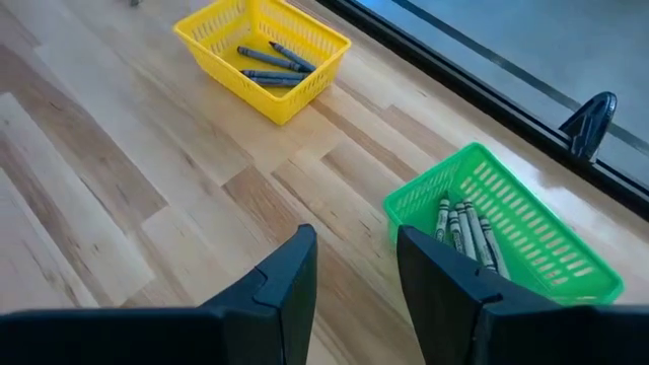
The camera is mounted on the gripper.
Prompt: What's the spacing between the jaw tips and the green bin seen at (507, 228), in centimetres? Format: JSON
Response: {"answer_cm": 24.1}

Prompt: how much to move the arm left or right and up or down so it lines up with the yellow bin seen at (266, 56)
In centimetres, please. Format: JSON Use signs: + is right and down.
Response: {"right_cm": -8.9, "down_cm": -5.9}

Prompt: Advance the TCP 50 centimetres along its approach direction: would it remain short of the yellow bin seen at (266, 56)? Format: JSON
Response: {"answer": false}

